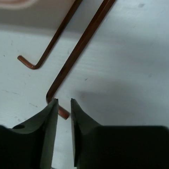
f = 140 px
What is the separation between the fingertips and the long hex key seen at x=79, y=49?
Something like 6.5 cm.
